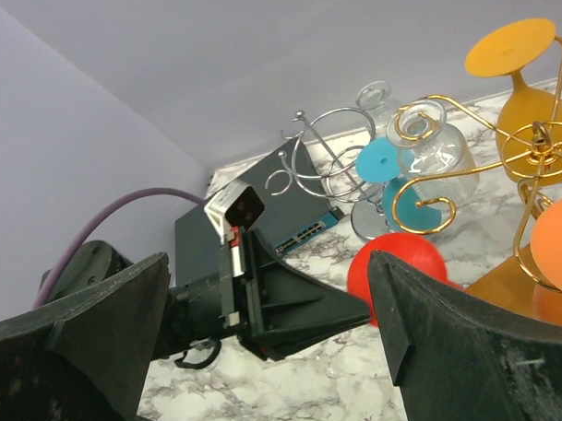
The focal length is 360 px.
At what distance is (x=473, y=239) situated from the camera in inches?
23.37

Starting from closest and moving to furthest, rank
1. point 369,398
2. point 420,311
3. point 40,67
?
point 420,311 < point 369,398 < point 40,67

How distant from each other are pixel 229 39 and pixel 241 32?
3.4 cm

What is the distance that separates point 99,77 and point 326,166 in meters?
0.63

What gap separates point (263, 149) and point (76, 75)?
51.4 cm

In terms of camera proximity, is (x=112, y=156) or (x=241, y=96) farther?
(x=112, y=156)

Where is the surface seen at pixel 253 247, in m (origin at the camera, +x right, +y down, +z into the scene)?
(-0.024, 0.032, 0.313)

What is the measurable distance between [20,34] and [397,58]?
32.69 inches

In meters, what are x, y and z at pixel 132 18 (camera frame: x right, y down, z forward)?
(-0.315, -0.407, 0.766)

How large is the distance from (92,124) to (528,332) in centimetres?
103.4

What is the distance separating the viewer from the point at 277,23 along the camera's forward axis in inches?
27.75

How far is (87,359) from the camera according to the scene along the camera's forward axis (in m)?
0.09

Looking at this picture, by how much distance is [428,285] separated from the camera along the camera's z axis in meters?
0.10

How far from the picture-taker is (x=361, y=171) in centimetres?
48.4

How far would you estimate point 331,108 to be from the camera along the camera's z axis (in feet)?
2.83

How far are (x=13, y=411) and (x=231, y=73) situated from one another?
0.85 m

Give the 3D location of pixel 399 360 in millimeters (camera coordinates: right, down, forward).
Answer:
(38, 48, 114)

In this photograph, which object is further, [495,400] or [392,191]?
[392,191]

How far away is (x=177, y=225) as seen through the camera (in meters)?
1.05

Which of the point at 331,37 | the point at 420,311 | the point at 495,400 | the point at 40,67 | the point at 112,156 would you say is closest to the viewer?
the point at 495,400

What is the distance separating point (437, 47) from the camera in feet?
2.21

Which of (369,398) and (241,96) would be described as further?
(241,96)

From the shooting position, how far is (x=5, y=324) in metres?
0.08
